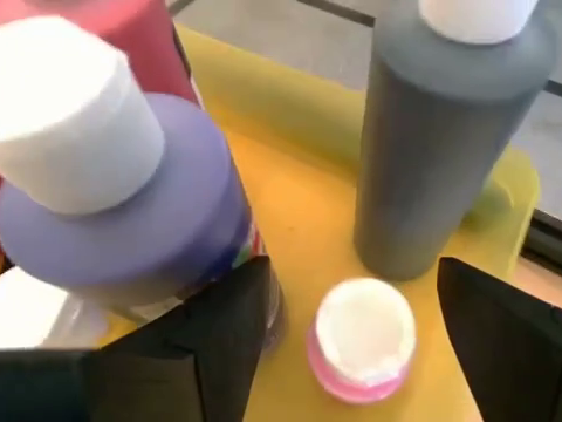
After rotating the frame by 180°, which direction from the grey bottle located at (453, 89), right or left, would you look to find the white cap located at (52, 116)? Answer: right
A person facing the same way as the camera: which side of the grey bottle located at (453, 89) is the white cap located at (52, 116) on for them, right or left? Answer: left
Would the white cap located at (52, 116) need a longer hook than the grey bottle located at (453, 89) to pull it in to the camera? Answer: no
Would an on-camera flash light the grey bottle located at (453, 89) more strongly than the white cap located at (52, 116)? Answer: no
